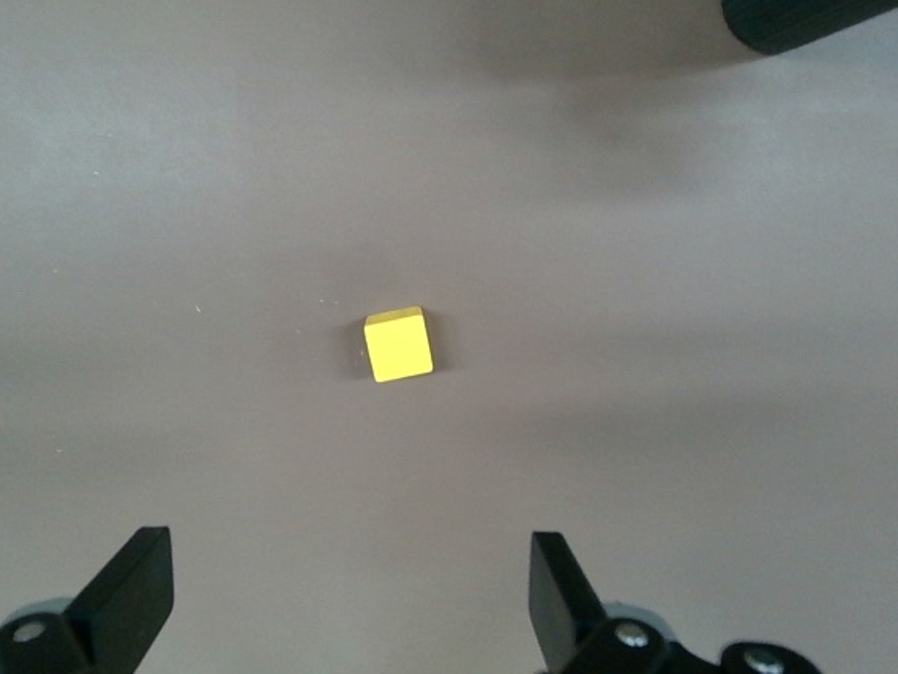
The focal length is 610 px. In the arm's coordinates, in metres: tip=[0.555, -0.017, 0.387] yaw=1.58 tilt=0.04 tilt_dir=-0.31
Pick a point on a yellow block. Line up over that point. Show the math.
Yellow block: at (395, 333)
Where the gripper would land: (385, 332)
Gap right in the picture ≈ 0.008 m
Gap up in the picture ≈ -0.001 m
Picture right, in the arm's axes = (cos(yaw), sin(yaw)) = (cos(1.58), sin(1.58)) = (-0.009, 1.000)
Picture up, in the arm's axes = (-sin(yaw), cos(yaw)) = (-1.000, -0.009)
Move = gap right × picture right + gap up × picture up = 0.008 × (-0.009, 1.000) + (-0.001) × (-1.000, -0.009) = (0.001, 0.008) m
New position = tip + move = (0.555, -0.017) + (0.001, 0.008) = (0.556, -0.009) m
Distance to move = √(0.001² + 0.008²) = 0.008 m
Lined up before the move (within 0.02 m)? 0.008 < 0.02, so yes
